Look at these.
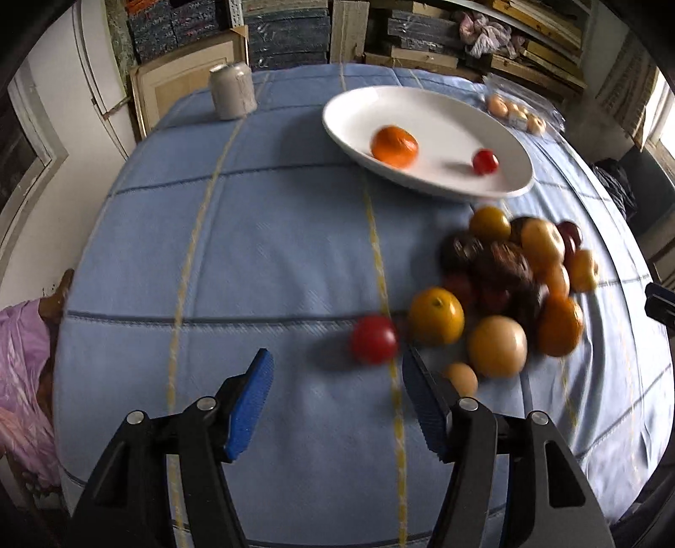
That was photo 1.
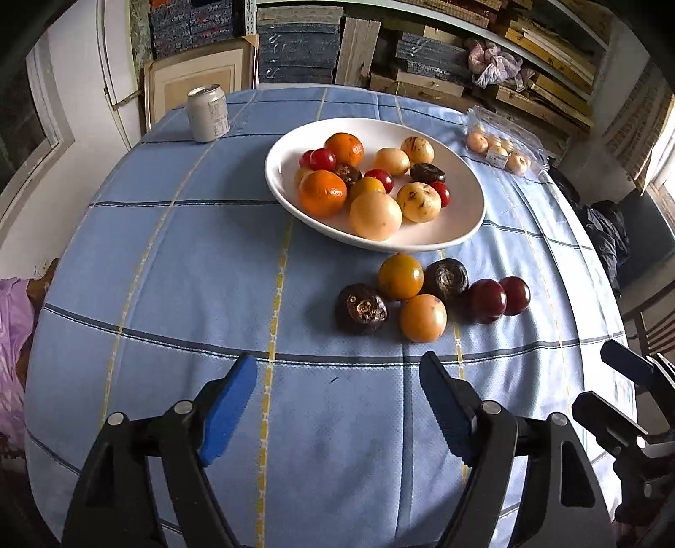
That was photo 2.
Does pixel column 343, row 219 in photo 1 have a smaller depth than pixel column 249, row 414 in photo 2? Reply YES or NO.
NO

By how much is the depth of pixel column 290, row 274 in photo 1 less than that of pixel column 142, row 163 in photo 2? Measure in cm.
10.1

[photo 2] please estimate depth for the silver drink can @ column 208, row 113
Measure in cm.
28.4

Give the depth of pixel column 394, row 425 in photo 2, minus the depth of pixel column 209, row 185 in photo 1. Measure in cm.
-6.2

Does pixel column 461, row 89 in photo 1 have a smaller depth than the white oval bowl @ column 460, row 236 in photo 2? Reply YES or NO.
NO

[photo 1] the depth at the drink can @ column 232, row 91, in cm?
26.2

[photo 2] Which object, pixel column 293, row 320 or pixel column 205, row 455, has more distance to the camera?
pixel column 293, row 320

